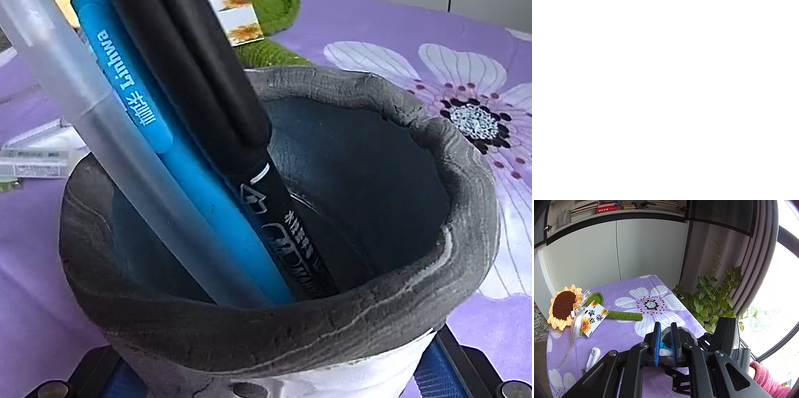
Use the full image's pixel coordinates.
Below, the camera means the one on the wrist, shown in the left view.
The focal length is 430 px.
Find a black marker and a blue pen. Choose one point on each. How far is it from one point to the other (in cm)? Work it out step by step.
Black marker: at (206, 95), depth ≈ 6.5 cm
Blue pen: at (144, 109), depth ≈ 6.6 cm
Difference across the image ≈ 1.1 cm
Depth difference = 6.6 - 6.5 = 0.1 cm
Straight-line distance = √(difference across the image² + depth difference²) = √(1.1² + 0.1²) = 1.1 cm
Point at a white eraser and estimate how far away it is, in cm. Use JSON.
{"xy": [33, 155], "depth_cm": 21.2}
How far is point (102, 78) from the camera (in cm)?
6.2
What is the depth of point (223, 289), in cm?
8.2
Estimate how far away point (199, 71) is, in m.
0.06
